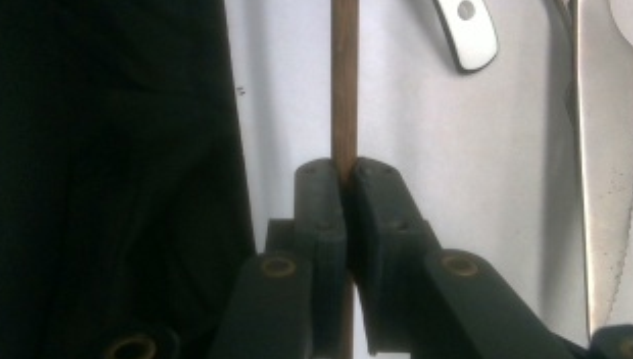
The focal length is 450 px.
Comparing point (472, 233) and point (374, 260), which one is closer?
point (374, 260)

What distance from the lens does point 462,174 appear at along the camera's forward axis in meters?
0.157

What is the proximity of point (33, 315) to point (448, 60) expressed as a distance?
0.605 feet

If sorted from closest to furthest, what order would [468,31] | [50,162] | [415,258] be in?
[415,258], [468,31], [50,162]

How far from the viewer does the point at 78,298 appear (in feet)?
0.599

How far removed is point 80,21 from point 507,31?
0.172 meters

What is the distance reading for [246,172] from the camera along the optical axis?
0.149m

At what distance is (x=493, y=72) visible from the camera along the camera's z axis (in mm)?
157

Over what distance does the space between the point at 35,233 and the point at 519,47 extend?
194 millimetres

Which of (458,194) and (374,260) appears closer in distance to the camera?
(374,260)

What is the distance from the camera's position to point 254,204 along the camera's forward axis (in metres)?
0.150

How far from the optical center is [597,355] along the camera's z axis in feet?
0.180

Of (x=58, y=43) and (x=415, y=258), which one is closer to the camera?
(x=415, y=258)

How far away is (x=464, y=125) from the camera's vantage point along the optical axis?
0.156m

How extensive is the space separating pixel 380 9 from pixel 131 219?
0.429ft

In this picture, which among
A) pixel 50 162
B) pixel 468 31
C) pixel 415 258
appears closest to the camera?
pixel 415 258

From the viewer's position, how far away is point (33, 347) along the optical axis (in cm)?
17.3

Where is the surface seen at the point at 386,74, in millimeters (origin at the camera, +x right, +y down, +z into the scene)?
(24, -37, 154)

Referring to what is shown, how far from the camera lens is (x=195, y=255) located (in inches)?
7.30

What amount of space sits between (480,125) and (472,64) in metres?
0.022

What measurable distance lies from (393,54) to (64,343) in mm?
175

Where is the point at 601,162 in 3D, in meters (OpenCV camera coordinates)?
(0.093, -0.006, 0.146)

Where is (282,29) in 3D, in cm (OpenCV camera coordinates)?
(-1.2, -5.1, 15.0)
